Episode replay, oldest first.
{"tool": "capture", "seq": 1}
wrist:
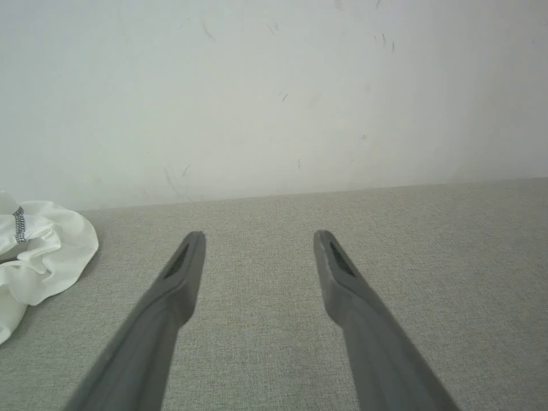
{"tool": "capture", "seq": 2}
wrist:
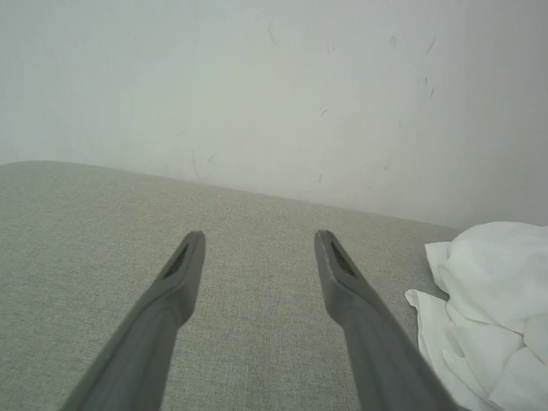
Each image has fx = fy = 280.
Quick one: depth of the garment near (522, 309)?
approx. 21 cm
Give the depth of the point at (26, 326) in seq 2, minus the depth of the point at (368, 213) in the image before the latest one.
-20 cm
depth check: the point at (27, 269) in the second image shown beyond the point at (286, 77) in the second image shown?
no
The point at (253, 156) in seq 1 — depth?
approx. 55 cm
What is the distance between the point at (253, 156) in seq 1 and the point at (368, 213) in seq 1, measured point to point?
approx. 26 cm
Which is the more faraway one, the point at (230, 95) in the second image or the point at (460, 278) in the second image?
the point at (230, 95) in the second image
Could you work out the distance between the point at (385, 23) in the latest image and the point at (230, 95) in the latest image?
approx. 29 cm
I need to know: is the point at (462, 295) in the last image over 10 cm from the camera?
yes
